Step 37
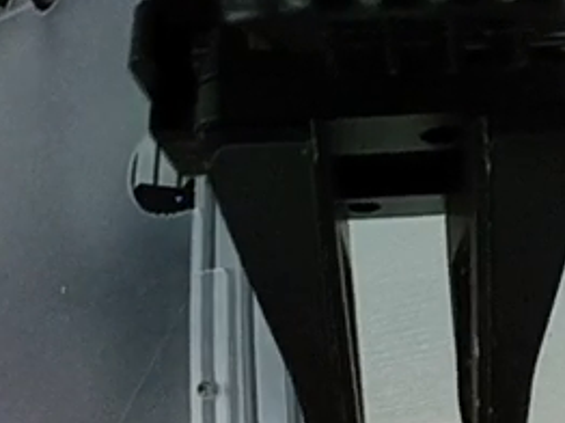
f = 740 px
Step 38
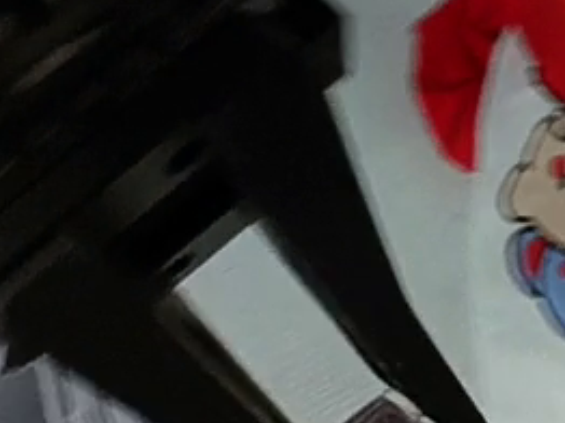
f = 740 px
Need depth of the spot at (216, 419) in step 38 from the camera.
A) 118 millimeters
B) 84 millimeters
A)
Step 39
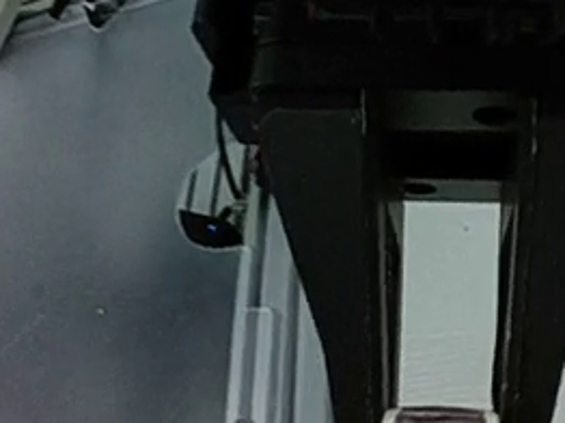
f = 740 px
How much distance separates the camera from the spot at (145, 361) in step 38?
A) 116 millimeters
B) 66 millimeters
A)
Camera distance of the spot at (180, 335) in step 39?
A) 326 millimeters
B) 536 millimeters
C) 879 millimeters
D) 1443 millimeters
B)
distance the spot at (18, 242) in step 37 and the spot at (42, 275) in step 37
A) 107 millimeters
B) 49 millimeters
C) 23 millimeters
B)
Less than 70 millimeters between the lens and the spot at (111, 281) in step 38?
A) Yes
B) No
B)
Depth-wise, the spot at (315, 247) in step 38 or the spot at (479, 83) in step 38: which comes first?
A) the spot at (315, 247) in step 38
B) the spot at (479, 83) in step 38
A)
